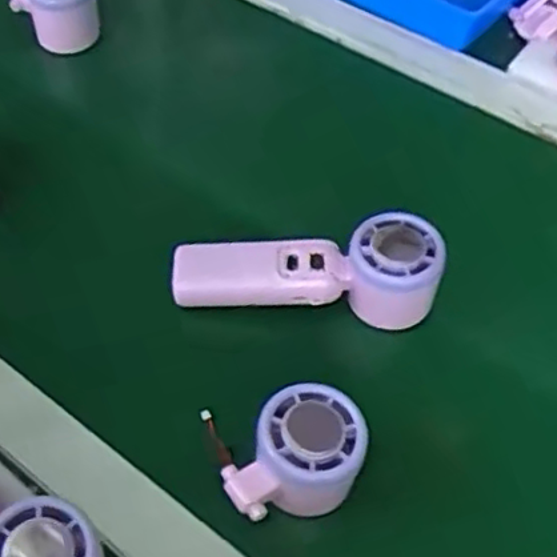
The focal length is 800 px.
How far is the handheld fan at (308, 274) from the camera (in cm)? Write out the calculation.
Edges: (172, 269), (445, 269)
Physical size ≈ 17.4 cm
Size in the image = 445 − 172 = 273 px
Depth = focal length × physical size ÷ size in the image = 800 × 17.4 ÷ 273 = 51.0 cm
